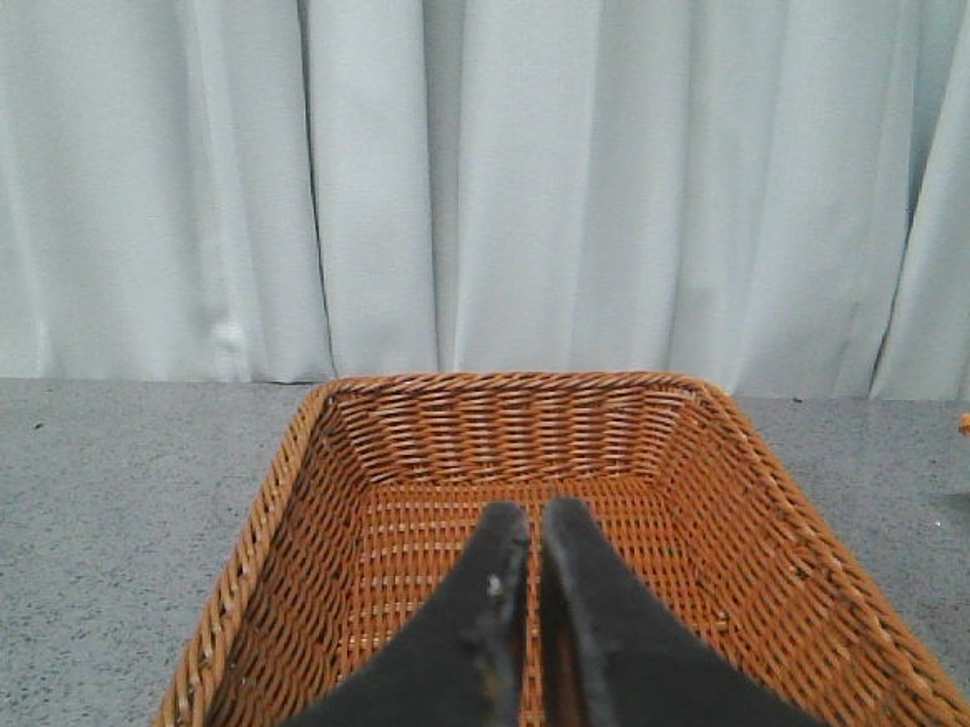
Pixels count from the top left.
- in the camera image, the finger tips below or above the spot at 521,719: above
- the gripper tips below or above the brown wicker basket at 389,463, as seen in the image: below
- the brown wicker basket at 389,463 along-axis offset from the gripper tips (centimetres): 33.2
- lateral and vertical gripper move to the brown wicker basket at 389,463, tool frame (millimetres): 79 to the left, 150 down
